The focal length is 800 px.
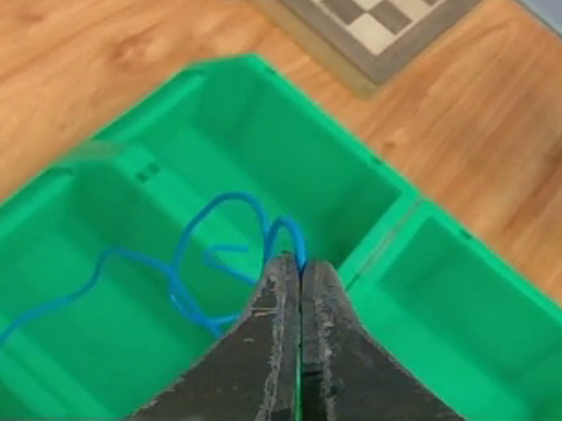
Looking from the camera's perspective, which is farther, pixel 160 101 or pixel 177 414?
pixel 160 101

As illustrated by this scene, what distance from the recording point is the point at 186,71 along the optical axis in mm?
543

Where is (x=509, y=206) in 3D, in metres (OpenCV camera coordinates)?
(0.182, -0.003, 0.632)

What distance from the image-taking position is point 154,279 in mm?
484

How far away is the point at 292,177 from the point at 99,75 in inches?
6.08

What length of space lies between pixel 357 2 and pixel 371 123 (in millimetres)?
108

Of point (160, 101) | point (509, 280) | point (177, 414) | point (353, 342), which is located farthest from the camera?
point (160, 101)

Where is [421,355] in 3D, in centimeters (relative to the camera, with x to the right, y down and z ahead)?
(9.4, 9.6, 53.2)

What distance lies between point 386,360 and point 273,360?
0.045 ft

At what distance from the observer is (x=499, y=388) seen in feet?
1.764

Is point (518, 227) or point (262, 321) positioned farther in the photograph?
point (518, 227)

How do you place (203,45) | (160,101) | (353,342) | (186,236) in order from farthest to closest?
(203,45), (160,101), (186,236), (353,342)

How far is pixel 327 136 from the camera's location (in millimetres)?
506

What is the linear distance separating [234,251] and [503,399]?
0.743 feet

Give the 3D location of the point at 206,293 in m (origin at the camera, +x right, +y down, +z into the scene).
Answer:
(-0.042, 0.047, 0.460)

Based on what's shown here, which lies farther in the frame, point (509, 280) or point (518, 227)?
point (518, 227)

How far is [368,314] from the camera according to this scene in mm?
534

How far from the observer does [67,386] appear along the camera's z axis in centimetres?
37.0

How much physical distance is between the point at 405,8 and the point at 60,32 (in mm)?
285

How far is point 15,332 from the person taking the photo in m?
0.375

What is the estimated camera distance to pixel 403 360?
52.6cm

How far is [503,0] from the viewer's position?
0.769m

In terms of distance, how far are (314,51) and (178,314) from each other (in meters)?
0.258
